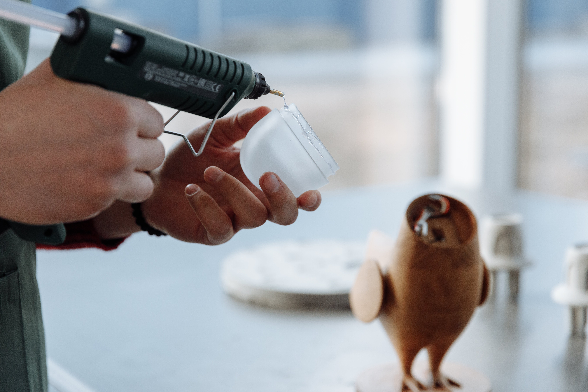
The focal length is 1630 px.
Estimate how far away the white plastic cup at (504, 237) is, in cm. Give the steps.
Endpoints: (502, 212), (502, 256)
Real size ≈ 5.1 cm
Apparent size = 256 - 212 = 44 px
Distance = focal length · real size / apparent size = 1630 · 5.1 / 44 = 188.9 cm
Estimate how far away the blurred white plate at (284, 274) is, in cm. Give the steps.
Endpoints: (220, 273), (357, 273)
Real size ≈ 16.5 cm
Apparent size = 357 - 220 = 137 px
Distance = focal length · real size / apparent size = 1630 · 16.5 / 137 = 196.3 cm
